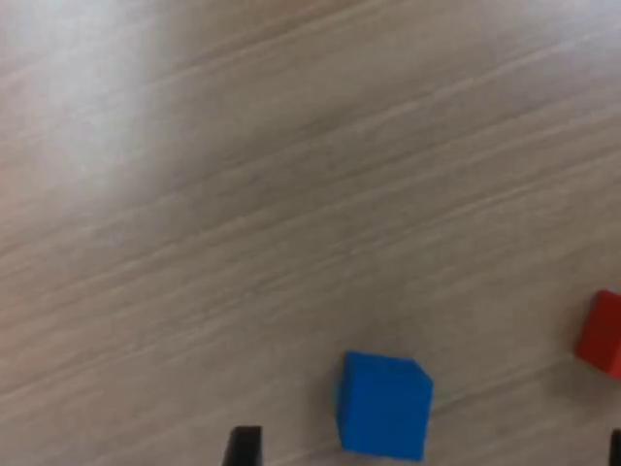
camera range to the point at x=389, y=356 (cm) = 21.2
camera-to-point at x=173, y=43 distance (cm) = 20.6
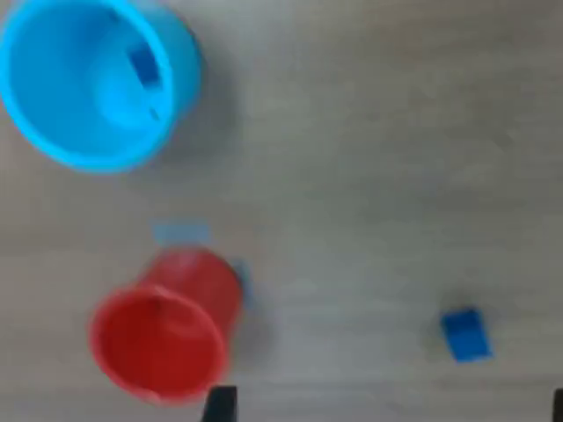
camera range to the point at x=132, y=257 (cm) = 41.2
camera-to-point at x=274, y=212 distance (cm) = 37.7
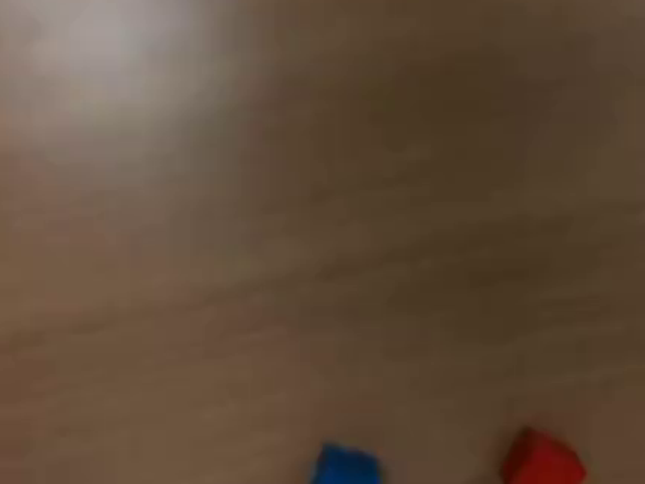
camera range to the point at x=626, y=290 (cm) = 41.6
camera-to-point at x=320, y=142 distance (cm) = 40.7
